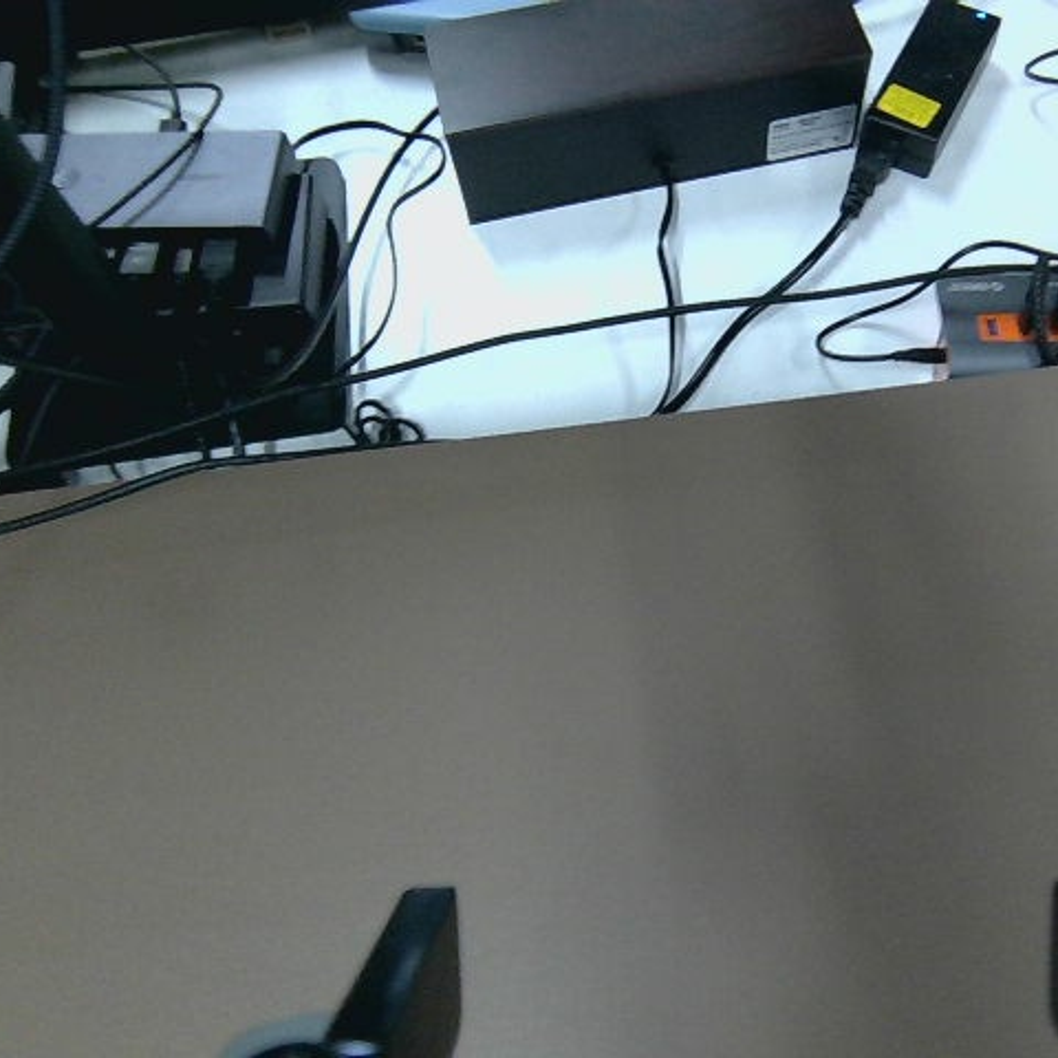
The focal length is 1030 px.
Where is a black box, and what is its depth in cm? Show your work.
Position in the image: (574, 100)
Endpoints: (443, 125), (867, 40)
Apparent span = √((867 − 443)² + (125 − 40)²) = 432 px
Actual span ≈ 21.2 cm
Distance = focal length × actual span / apparent span = 1030 × 21.2 / 432 = 50.5 cm
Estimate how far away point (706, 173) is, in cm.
54.6
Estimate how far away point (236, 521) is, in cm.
38.8
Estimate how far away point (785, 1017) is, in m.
0.329
